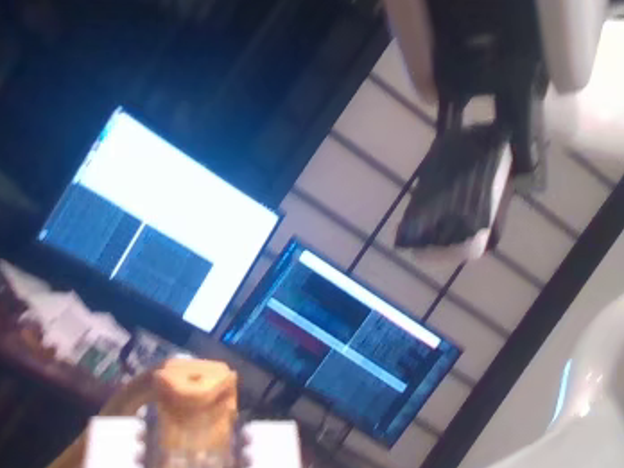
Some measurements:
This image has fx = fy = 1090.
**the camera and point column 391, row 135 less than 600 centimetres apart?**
yes

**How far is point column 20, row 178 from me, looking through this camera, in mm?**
Approximately 2743 millimetres.

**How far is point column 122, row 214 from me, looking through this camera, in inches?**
Point column 122, row 214 sits about 94.1 inches away.

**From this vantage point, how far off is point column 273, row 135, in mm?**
About 3120 millimetres from the camera.

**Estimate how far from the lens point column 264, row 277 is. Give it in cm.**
Looks like 279.8 centimetres.

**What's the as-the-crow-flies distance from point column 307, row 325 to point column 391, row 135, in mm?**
It comes to 755 millimetres.

